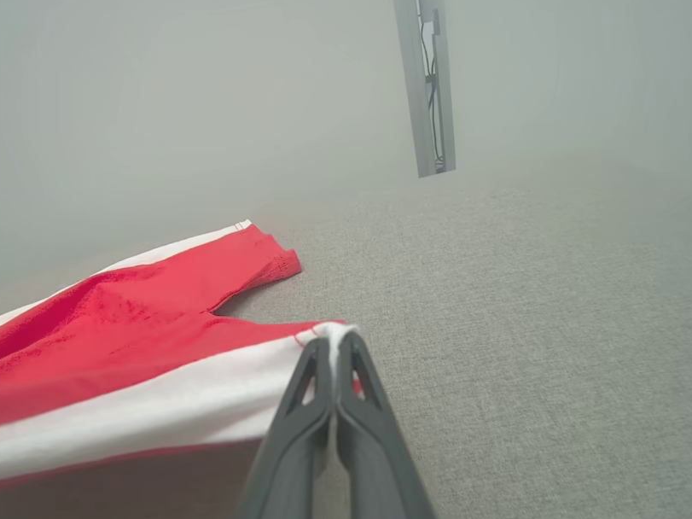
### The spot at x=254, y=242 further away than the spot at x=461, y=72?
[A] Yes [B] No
B

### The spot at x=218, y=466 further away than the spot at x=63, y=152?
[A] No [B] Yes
A

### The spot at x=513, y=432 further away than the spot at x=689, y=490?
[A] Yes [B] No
A

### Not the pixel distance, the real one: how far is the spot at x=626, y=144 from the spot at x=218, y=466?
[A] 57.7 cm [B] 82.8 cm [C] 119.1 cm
B

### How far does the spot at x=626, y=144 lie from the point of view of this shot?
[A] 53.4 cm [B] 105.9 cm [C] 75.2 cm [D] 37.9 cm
C

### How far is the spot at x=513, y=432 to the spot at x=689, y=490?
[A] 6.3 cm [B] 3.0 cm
A

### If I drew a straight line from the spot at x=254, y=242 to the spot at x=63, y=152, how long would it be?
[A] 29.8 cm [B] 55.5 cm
B

